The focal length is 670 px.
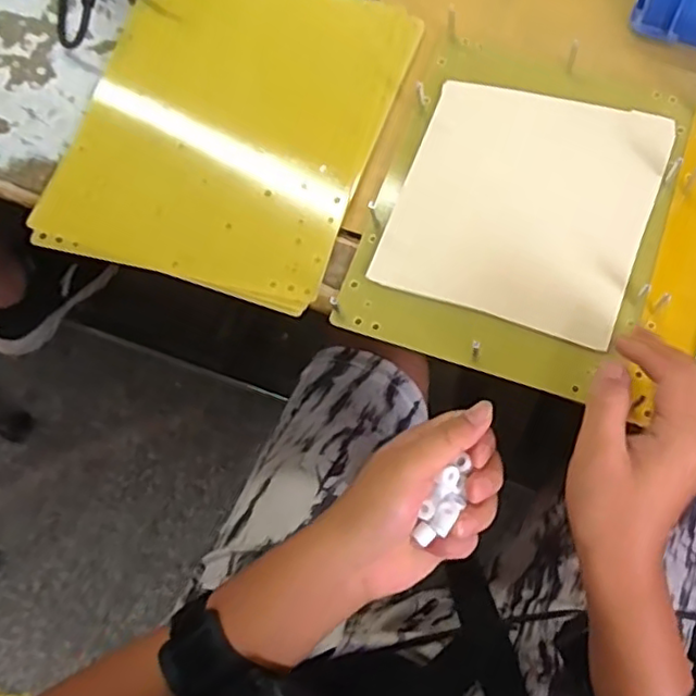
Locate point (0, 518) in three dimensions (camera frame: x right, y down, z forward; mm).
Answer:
(-567, 288, 1268)

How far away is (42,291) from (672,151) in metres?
1.012

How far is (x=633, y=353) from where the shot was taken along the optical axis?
0.336 m

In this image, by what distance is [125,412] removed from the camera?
49.54 inches

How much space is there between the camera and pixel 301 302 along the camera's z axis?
452 millimetres

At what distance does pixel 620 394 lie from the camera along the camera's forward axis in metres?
0.330

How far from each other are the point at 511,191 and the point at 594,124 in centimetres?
8.1

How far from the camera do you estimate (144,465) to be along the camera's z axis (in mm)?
1246

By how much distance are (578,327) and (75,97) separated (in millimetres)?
392

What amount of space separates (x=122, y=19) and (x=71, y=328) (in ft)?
2.642

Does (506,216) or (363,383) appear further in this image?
(363,383)

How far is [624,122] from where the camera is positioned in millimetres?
451

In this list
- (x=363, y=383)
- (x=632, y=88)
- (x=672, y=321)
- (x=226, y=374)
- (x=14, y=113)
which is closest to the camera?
(x=672, y=321)

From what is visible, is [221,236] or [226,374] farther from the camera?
[226,374]

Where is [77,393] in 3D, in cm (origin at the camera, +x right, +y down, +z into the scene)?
(-45.2, 7.8, 128.1)

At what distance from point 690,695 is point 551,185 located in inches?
12.68

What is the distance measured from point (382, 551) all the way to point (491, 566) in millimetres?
271

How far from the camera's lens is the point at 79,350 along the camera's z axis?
1283mm

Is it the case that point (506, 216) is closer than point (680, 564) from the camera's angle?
Yes

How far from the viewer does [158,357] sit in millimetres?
1252

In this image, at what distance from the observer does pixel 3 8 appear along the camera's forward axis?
21.96 inches

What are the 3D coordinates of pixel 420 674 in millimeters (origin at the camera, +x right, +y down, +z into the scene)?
(53, 227, 464)

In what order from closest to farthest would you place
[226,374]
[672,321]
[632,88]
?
[672,321], [632,88], [226,374]
